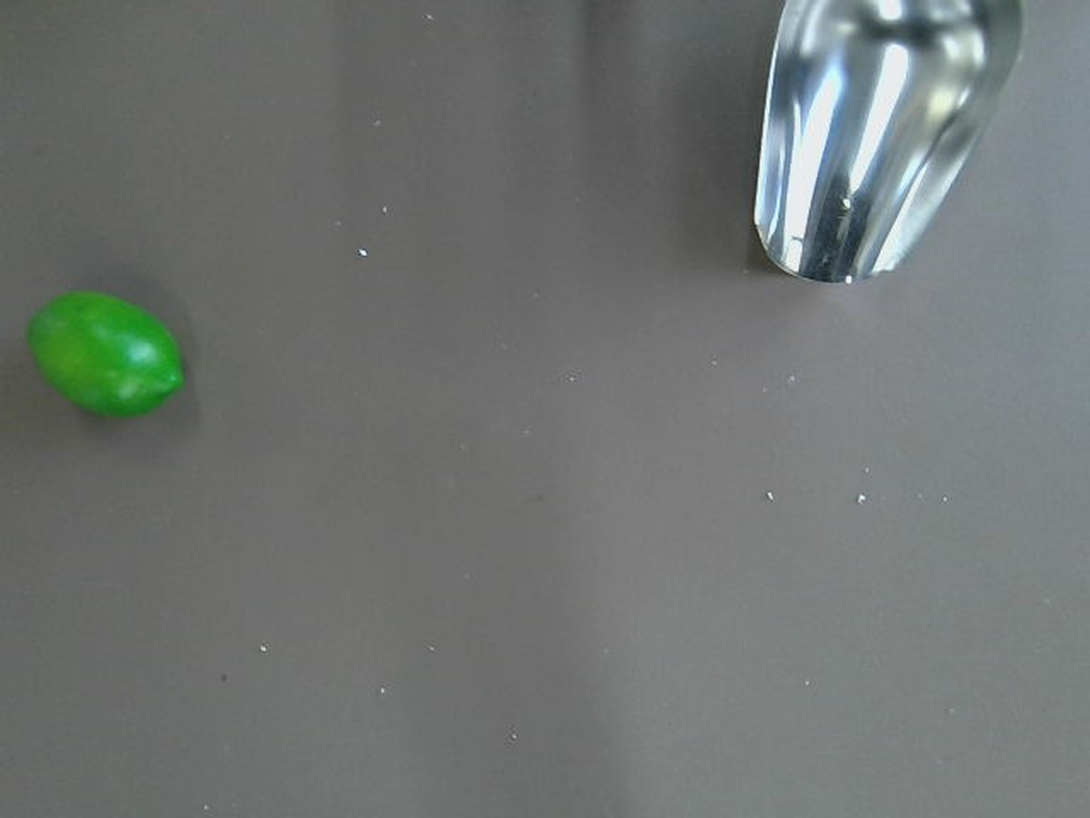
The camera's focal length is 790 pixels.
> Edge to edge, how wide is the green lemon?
6.7 cm
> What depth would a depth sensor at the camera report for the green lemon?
34.8 cm
